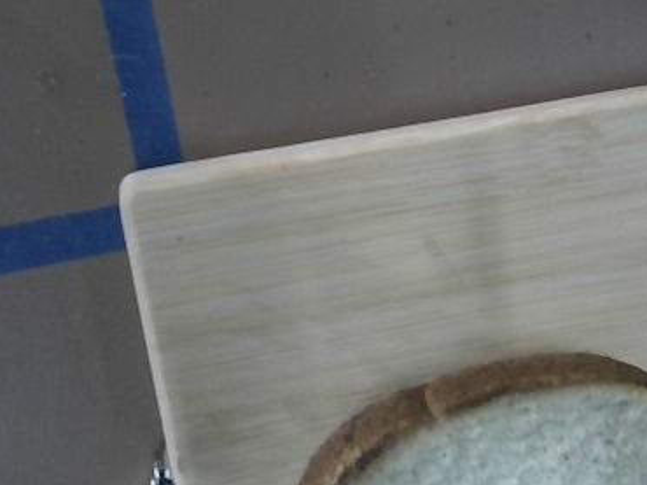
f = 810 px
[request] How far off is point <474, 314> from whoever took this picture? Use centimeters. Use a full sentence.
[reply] Point <474, 314> sits 17.9 cm from the camera.
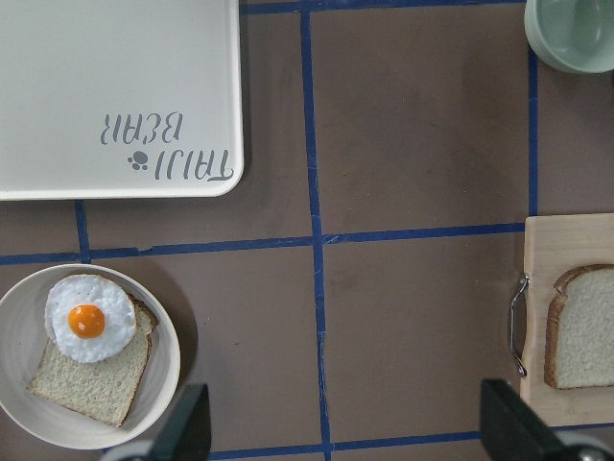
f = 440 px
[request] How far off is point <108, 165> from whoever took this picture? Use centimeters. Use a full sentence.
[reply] Point <108, 165> sits 45.5 cm from the camera.
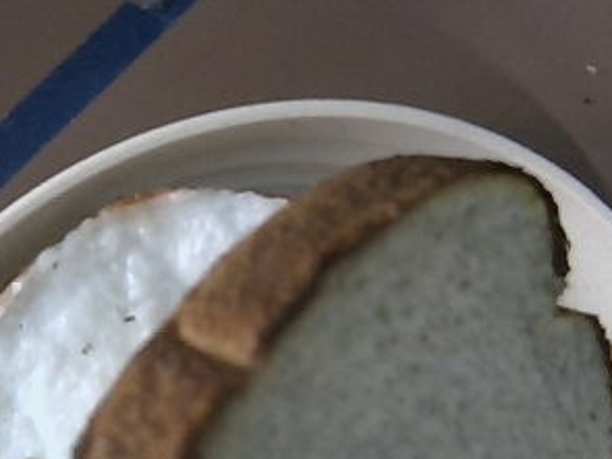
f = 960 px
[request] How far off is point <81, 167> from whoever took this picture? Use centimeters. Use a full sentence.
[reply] Point <81, 167> sits 16.9 cm from the camera.
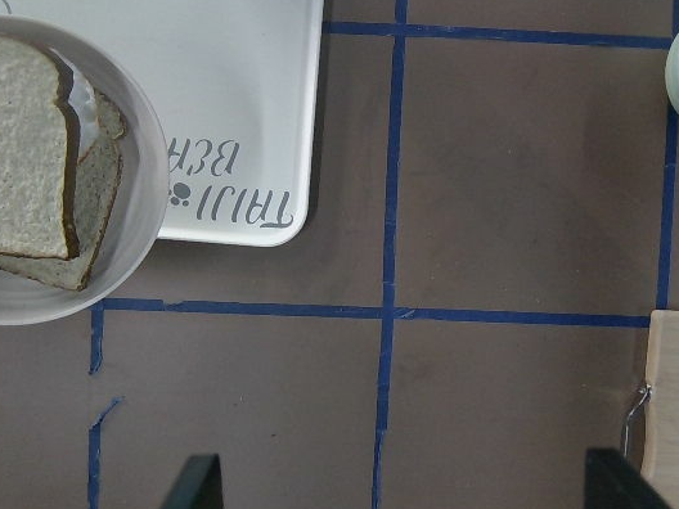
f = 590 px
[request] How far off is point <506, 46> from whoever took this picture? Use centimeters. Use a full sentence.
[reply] Point <506, 46> sits 49.0 cm from the camera.
